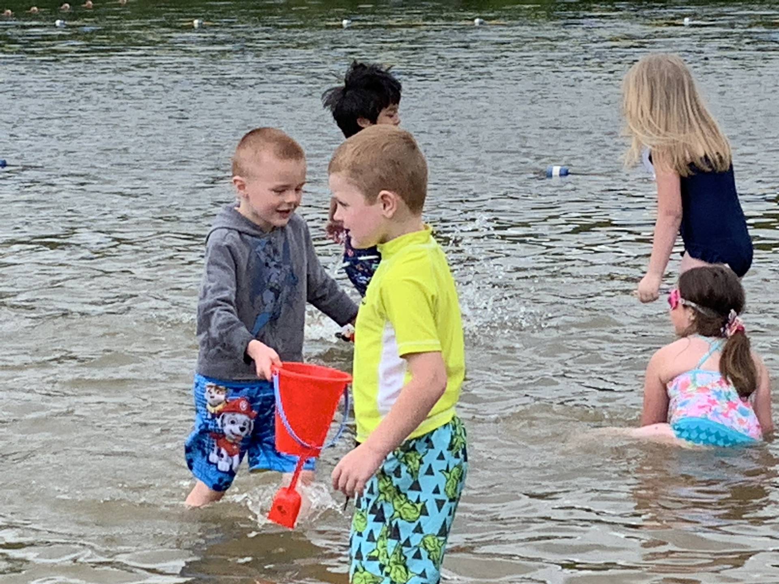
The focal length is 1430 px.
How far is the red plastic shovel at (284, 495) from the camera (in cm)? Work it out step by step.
Endpoints: (301, 456), (281, 525)
True span ≈ 21.6 cm
Apparent span = √((301 − 281)² + (525 − 456)²) = 72 px
Depth = focal length × true span ÷ apparent span = 1430 × 21.6 ÷ 72 = 429.0 cm
